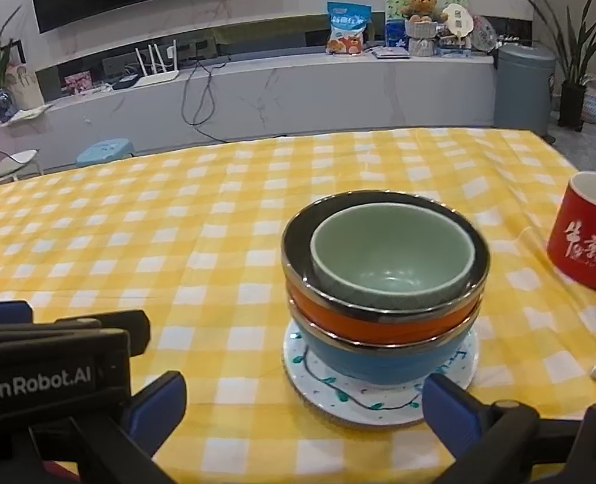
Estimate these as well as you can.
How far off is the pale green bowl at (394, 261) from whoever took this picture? 27.3 cm
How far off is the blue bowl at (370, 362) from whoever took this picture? 23.6 cm
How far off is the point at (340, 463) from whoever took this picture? 25.4 cm
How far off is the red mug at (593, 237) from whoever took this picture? 32.5 cm
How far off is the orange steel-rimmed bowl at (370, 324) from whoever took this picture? 22.1 cm
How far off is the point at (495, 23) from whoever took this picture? 172.2 cm
